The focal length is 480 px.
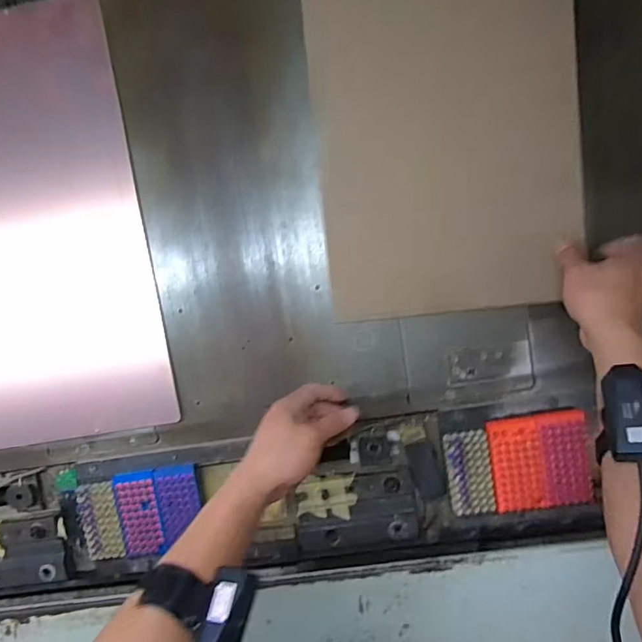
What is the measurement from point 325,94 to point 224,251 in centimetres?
21.4

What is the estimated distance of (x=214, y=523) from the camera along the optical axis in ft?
1.32

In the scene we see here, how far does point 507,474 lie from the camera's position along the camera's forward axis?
1.920 ft

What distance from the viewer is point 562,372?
23.26 inches

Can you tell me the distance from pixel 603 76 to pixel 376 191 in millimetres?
265

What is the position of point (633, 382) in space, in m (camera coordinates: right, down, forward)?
(0.234, 0.047, 0.379)

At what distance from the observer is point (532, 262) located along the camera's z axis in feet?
1.92

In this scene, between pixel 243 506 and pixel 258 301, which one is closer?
pixel 243 506

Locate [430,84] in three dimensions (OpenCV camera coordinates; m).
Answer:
(0.123, -0.269, 0.583)

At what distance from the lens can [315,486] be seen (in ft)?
2.01

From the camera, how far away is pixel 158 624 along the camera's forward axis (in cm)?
33.7

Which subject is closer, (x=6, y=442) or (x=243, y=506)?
(x=243, y=506)

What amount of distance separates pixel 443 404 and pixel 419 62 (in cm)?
39.9

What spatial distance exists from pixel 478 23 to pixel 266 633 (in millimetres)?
754

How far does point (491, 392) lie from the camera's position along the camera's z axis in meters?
0.60

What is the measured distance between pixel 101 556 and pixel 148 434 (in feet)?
0.57

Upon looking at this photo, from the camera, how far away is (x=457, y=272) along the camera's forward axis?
59.6 centimetres

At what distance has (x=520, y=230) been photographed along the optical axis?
585mm

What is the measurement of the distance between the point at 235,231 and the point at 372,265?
17.1 centimetres

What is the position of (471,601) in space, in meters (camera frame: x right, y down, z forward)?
(0.175, 0.328, 0.560)
